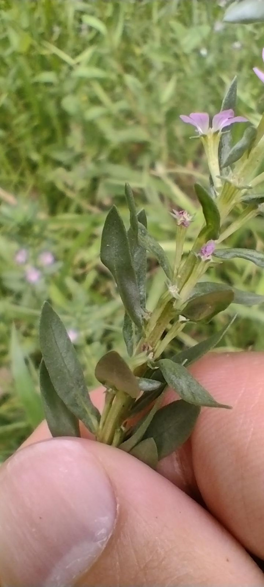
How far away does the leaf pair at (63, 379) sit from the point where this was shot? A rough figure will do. 11 cm
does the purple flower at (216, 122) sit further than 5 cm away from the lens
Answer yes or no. yes
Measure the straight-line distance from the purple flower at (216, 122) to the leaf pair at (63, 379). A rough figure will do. 4 cm
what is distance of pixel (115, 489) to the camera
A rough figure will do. 12 cm
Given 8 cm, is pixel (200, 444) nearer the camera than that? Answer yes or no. no
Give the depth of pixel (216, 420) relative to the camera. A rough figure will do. 14 cm
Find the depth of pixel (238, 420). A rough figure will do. 14 cm
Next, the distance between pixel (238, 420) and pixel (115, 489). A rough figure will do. 3 cm
